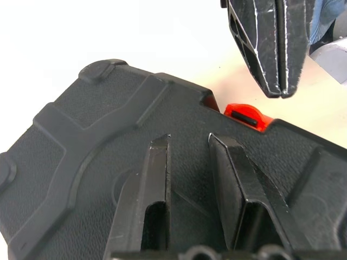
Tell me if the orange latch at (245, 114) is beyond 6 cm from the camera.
yes
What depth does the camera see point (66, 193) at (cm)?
about 11.3 cm
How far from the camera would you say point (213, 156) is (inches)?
about 3.7 in
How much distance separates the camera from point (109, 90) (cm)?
about 14.3 cm
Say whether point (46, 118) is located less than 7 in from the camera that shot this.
yes
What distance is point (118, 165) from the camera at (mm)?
about 113 mm
